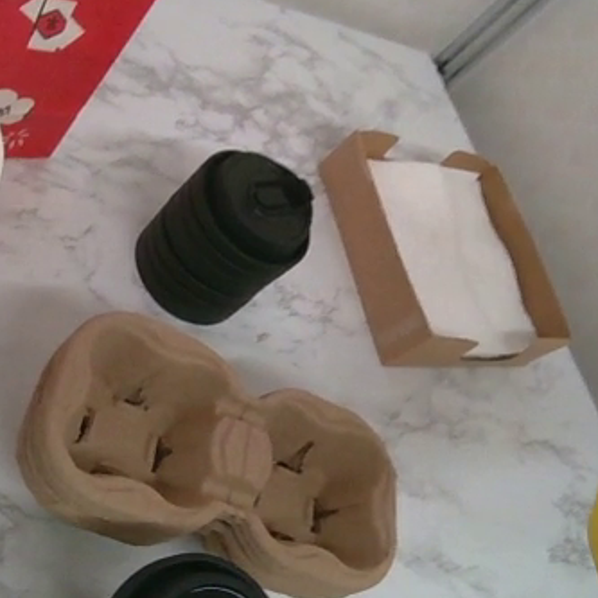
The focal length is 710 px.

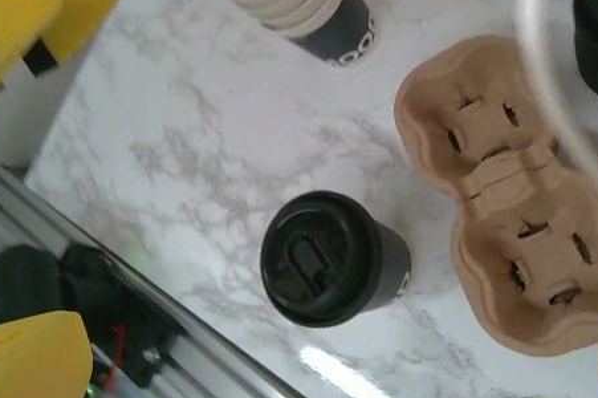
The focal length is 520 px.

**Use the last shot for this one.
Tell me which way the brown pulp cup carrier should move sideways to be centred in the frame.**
left

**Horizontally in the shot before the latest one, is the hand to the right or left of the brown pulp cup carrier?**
right

